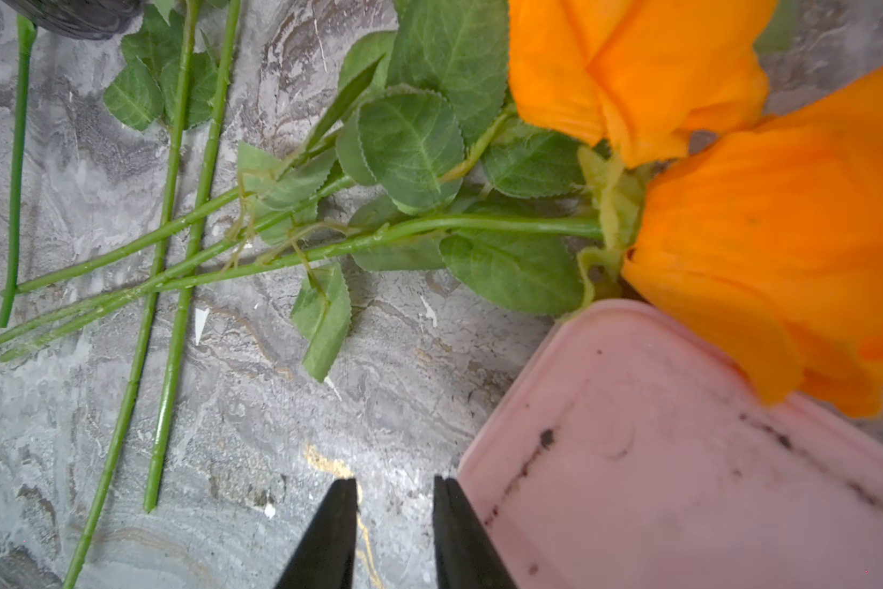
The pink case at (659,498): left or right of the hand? The pink case at (659,498)? right.
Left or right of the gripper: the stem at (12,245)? Left, I think.
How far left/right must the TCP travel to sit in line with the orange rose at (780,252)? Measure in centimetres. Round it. From here, 7cm right.
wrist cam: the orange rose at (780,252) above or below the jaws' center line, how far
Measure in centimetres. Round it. Around 6cm up, I think.
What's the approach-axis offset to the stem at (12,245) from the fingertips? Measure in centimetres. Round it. Close to 16cm.
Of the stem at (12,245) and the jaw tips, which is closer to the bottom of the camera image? The jaw tips are closer to the bottom edge than the stem at (12,245).
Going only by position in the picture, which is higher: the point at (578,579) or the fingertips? In the picture, the fingertips appear higher than the point at (578,579).
